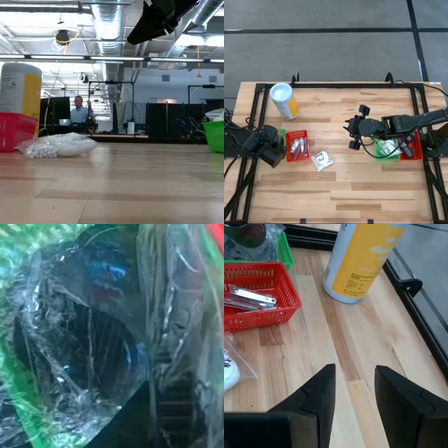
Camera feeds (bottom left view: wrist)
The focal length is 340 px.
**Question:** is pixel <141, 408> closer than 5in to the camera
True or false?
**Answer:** True

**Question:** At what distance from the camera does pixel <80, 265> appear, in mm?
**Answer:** 153mm

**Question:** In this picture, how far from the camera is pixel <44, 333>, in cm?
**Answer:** 15.4cm

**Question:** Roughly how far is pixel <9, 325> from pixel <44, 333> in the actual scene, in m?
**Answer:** 0.018m

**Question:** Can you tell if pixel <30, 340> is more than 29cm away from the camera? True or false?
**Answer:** False

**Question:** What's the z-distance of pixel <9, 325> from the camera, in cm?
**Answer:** 16.0cm

